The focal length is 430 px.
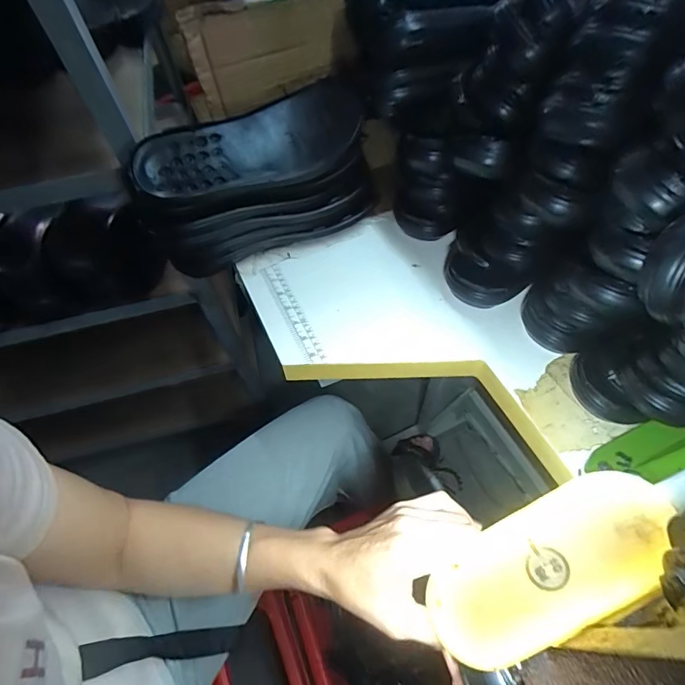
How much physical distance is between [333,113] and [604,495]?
52.5 cm

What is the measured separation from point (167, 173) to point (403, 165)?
28.6cm

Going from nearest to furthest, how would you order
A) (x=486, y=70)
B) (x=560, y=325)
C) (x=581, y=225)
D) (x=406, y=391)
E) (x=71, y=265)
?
(x=581, y=225), (x=486, y=70), (x=560, y=325), (x=71, y=265), (x=406, y=391)

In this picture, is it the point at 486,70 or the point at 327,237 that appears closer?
the point at 486,70

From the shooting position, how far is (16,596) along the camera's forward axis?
9.73 inches

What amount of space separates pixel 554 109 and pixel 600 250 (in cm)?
11.9

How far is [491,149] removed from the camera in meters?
0.41

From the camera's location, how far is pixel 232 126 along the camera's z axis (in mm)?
523

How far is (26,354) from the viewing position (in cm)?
88.6

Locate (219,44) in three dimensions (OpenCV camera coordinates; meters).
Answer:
(-0.168, -0.407, 0.593)

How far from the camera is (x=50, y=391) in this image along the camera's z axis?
915 millimetres

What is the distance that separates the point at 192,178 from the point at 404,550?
0.46 metres

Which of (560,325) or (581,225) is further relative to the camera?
(560,325)

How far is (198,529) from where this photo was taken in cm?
37.4

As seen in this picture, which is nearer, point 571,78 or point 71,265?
point 571,78

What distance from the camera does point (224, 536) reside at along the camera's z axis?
0.37 metres

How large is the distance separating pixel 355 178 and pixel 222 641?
0.59 meters

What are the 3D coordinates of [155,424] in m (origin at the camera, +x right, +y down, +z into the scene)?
(-0.514, 0.225, 1.195)

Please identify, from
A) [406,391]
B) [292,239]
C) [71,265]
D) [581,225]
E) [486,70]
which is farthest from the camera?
[406,391]

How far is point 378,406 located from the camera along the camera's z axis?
1356 millimetres

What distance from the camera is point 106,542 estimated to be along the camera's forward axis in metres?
0.36

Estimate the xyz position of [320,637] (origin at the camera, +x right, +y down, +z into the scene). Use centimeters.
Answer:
(-4.7, 62.8, 92.3)

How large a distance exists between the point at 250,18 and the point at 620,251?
0.51 m
